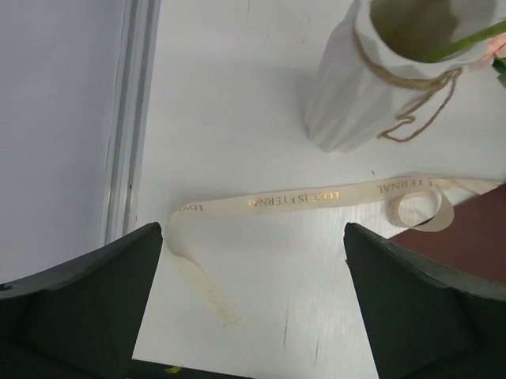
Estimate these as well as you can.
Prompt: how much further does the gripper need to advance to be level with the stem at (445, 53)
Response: Something like 68 millimeters.

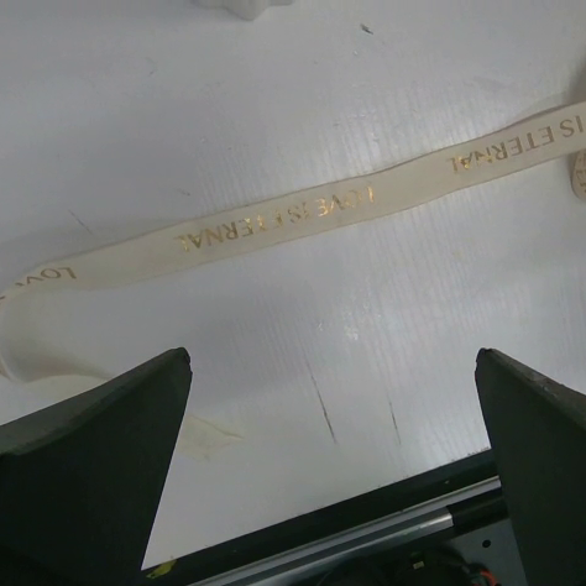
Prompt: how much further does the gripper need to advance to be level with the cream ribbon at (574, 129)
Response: Something like 177 millimeters.

